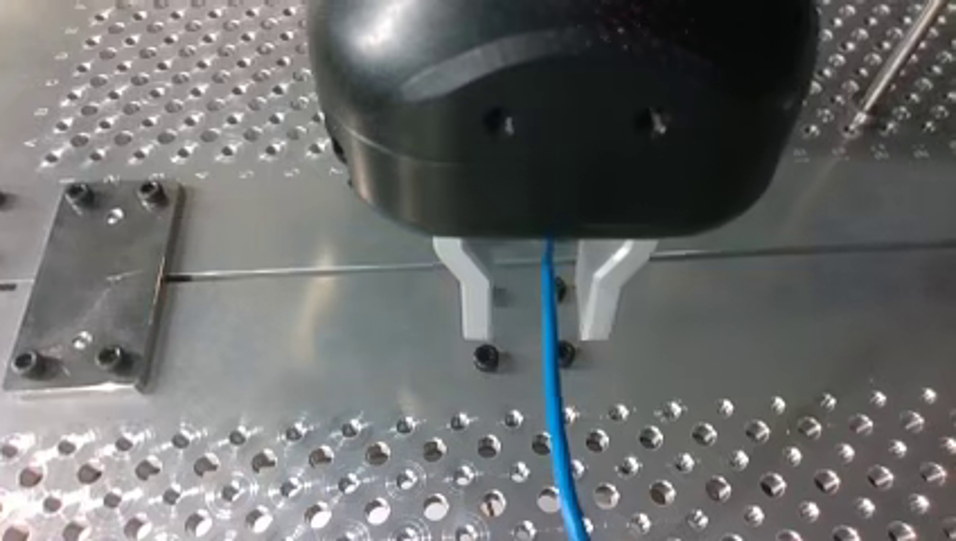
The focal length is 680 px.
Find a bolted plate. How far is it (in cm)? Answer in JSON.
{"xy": [84, 341], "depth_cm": 26.3}
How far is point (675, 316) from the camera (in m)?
0.281
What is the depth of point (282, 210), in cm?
30.4
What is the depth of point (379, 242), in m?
0.296
